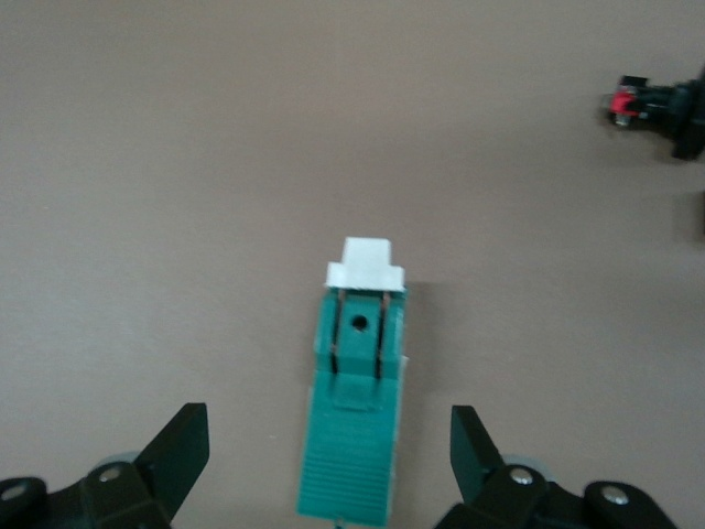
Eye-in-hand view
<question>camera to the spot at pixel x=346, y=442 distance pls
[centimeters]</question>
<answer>20.3 cm</answer>
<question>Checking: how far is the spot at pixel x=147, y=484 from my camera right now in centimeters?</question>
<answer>11.0 cm</answer>
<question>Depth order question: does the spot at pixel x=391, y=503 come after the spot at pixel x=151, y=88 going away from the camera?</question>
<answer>no</answer>
